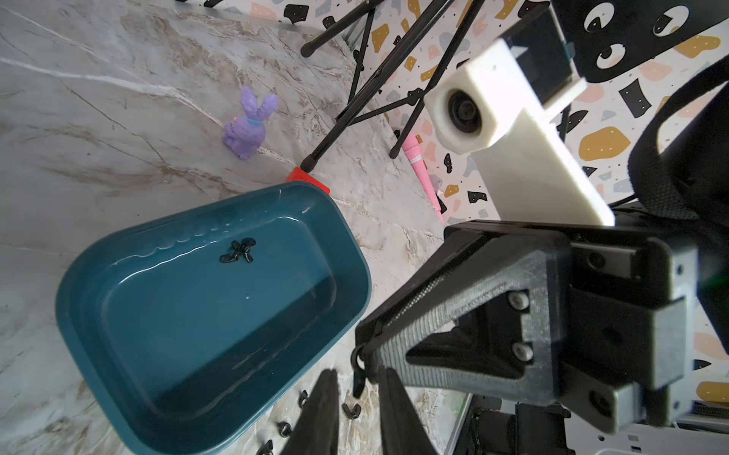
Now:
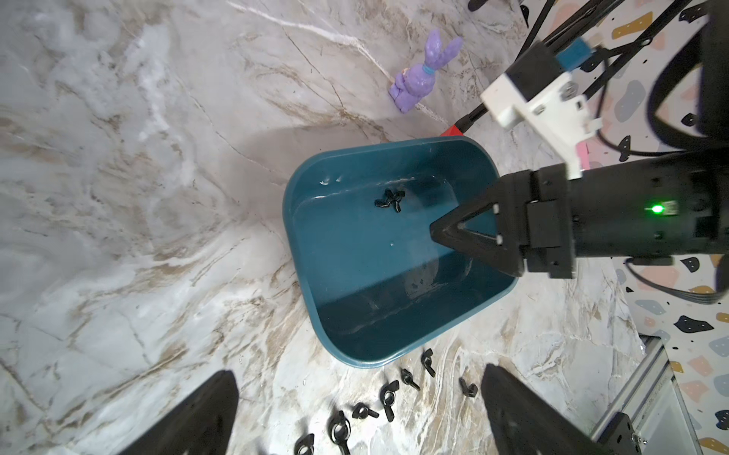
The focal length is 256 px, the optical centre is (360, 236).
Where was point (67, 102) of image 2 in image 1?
out of view
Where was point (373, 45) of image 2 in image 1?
[197, 94]
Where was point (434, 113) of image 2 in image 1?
[279, 155]
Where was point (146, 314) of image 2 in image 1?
out of view
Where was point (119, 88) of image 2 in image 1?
out of view
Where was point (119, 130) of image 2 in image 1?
out of view
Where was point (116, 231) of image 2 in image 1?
out of view
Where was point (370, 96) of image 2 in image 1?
[200, 147]
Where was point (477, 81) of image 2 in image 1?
[320, 120]
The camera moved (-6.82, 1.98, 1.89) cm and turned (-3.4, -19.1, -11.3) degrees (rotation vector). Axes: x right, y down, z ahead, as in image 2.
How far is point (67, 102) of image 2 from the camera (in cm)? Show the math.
In image 1: out of view, so can't triangulate
Depth ~ 19.5 cm
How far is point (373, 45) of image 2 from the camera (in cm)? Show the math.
In image 1: (197, 94)
Lens distortion: small, but non-square pixels can throw off triangulation
Depth ~ 32.8 cm
